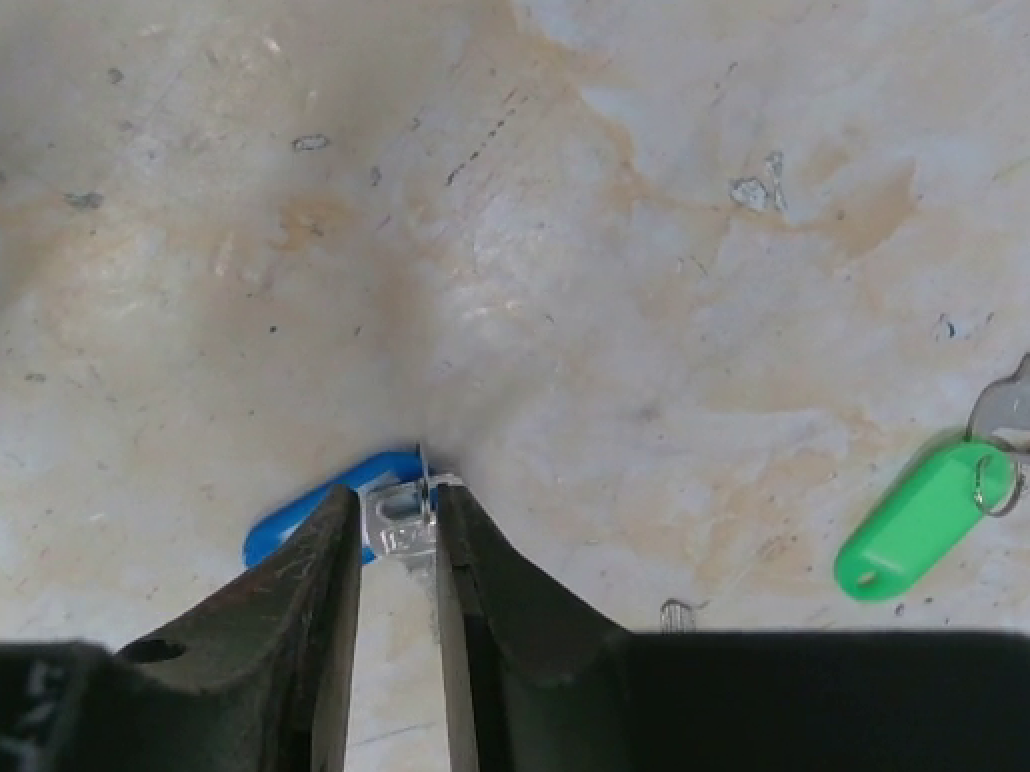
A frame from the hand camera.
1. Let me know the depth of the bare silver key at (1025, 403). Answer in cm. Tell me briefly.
17.8 cm.
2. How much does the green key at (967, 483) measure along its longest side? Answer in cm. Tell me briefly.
Best guess, 4.8 cm.
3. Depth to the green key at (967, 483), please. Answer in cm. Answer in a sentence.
It's 18.0 cm away.
